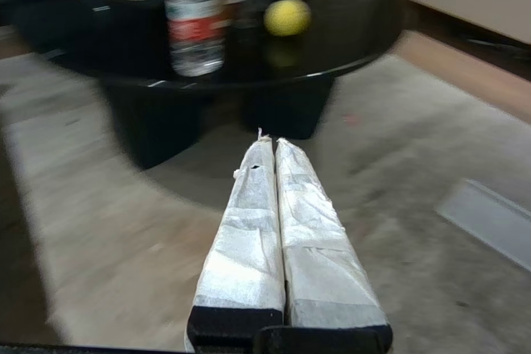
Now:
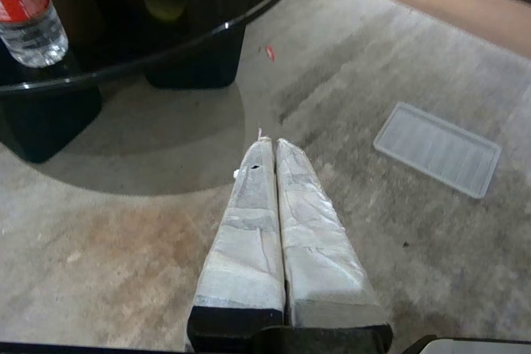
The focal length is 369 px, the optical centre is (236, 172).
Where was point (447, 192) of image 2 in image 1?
[510, 267]
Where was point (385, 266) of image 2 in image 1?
[438, 319]
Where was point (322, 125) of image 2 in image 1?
[390, 185]
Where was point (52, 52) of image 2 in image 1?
[202, 68]
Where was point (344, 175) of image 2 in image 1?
[406, 231]
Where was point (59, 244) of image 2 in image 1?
[146, 234]
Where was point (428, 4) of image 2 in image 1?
[504, 103]
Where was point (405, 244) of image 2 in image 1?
[460, 304]
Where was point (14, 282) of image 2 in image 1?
[105, 256]
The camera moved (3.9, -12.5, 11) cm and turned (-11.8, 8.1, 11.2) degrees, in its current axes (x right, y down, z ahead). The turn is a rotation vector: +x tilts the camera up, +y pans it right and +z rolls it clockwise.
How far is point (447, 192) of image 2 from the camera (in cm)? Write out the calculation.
Match in image 1: (510, 267)
Lens distortion: small
With the camera's turn undone = (510, 267) rotated by (11.8, -8.1, -11.2) degrees = (438, 140)
Disparity in y = 140 - 192 = -52 px
Pixels from centre = 140 - 172 = -32 px
Depth = (focal length * move down - pixels from centre * move ahead) / disparity = (369 * (-12.5) - (-32) * 11) / (-52) = (-4612.5 - (-352)) / (-52) = -4260.5 / (-52) = 81.9 cm
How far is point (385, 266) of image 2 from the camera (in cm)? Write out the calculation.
Match in image 1: (438, 319)
Lens distortion: small
With the camera's turn undone = (438, 319) rotated by (11.8, -8.1, -11.2) degrees = (382, 199)
Disparity in y = 199 - 266 = -67 px
Pixels from centre = 199 - 172 = 27 px
Depth = (focal length * move down - pixels from centre * move ahead) / disparity = (369 * (-12.5) - 27 * 11) / (-67) = (-4612.5 - 297) / (-67) = -4909.5 / (-67) = 73.3 cm
